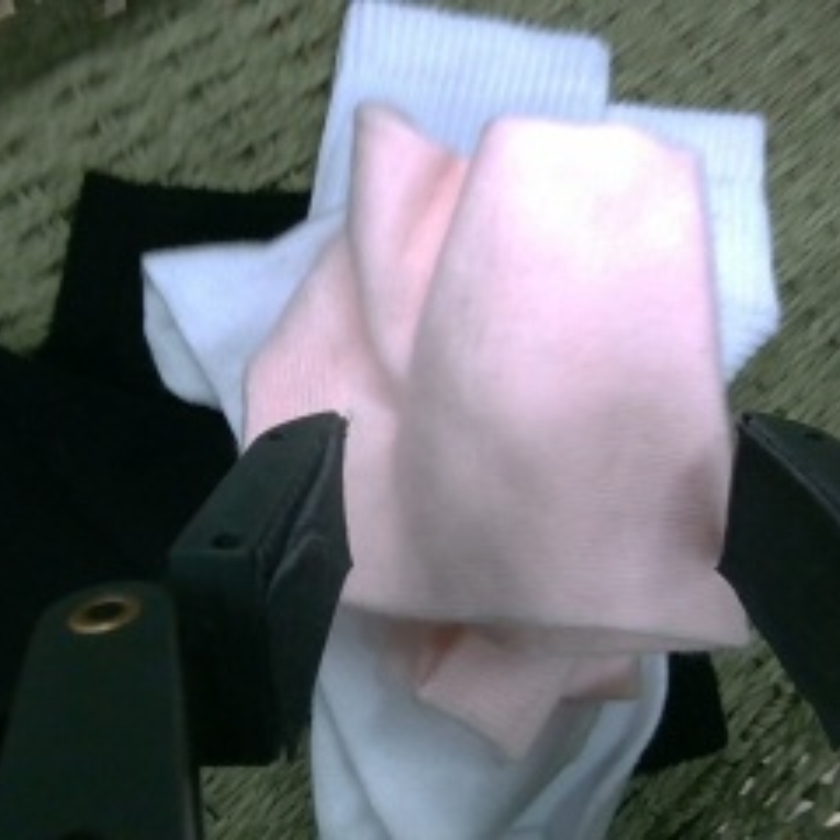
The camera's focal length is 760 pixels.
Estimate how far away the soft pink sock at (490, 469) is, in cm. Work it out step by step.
Physical size ~ 9.9 cm
Edges: (467, 161), (513, 755)
Size in pixels = sqrt((513 - 467)**2 + (755 - 161)**2) = 596 px
Depth = focal length * physical size / size in pixels = 760 * 9.9 / 596 = 12.6 cm
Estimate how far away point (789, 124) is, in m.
0.22
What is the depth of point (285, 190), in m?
0.19
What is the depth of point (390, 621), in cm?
14.1
